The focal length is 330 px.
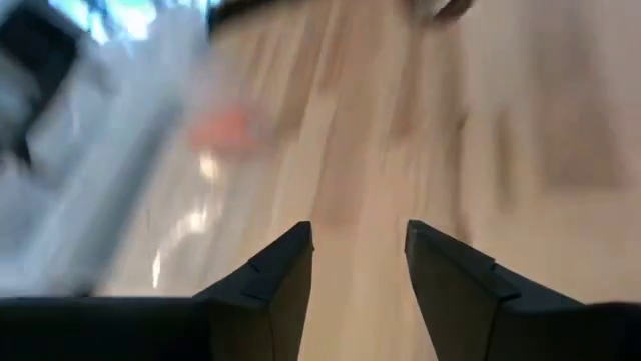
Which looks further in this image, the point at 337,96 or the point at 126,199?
the point at 126,199

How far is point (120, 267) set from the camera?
16.52 inches

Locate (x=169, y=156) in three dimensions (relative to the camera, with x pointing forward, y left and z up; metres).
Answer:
(0.493, 0.234, 0.042)

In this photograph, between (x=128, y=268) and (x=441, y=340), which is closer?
(x=441, y=340)

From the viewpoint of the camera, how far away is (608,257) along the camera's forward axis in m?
0.188

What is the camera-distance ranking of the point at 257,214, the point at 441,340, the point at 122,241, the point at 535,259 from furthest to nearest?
the point at 122,241, the point at 257,214, the point at 535,259, the point at 441,340

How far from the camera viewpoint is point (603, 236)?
19.3 cm

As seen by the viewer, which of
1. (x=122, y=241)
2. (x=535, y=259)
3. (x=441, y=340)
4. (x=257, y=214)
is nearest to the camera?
(x=441, y=340)

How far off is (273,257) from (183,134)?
48.2 cm

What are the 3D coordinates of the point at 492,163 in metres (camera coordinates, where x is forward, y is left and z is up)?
(0.248, -0.130, 0.015)

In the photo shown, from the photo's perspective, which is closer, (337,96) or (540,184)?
(540,184)

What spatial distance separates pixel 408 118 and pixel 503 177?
0.105 metres

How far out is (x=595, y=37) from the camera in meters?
0.255

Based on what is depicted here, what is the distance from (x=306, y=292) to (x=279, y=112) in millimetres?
346

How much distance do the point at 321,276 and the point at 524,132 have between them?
0.647 ft

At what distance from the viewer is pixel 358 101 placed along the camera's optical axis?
35.2 cm

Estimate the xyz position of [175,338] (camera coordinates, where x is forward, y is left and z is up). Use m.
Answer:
(0.036, 0.017, -0.017)

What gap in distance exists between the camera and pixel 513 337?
53 mm

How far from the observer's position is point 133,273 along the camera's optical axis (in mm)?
400

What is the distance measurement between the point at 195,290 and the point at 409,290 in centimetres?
22.2

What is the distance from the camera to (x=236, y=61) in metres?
0.539

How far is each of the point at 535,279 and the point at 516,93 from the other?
0.152 m

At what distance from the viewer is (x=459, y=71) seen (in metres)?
0.306
